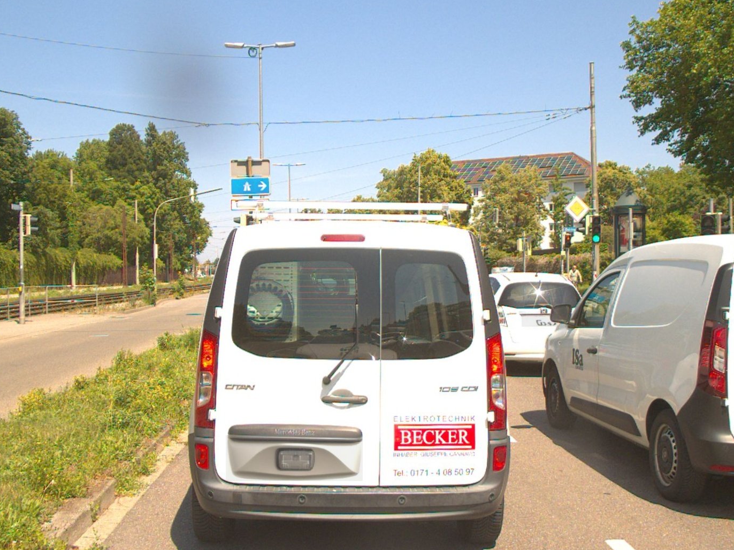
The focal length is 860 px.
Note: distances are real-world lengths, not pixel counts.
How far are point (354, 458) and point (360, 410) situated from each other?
231 millimetres

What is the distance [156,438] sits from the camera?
7304mm

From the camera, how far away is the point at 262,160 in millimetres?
28443

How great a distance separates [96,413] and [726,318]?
5317 millimetres

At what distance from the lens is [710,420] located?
18.4 ft

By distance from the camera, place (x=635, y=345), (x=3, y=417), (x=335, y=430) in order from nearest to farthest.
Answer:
(x=335, y=430), (x=635, y=345), (x=3, y=417)

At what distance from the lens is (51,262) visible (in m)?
70.7

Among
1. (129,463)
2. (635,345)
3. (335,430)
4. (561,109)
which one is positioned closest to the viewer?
(335,430)

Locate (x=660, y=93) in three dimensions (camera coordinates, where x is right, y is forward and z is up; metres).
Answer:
(13.78, 40.82, 8.11)

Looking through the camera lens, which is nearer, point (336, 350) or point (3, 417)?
point (336, 350)

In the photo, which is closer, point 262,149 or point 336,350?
point 336,350

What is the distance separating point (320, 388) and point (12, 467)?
8.50 ft

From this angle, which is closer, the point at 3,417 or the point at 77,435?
the point at 77,435

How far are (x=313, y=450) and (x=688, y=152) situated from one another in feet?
154

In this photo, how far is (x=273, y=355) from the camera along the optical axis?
4362 mm

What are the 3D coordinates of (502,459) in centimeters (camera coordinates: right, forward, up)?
(65, 420, -85)

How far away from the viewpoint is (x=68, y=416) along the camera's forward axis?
7.62 m

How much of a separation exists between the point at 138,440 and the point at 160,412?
1180 millimetres

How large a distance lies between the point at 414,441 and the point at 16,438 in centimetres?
387

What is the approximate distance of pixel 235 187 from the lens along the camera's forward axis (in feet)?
85.6

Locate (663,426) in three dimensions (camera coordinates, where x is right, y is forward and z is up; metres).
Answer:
(2.11, 6.21, -1.03)

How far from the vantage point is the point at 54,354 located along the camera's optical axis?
16547mm

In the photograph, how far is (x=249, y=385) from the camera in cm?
439
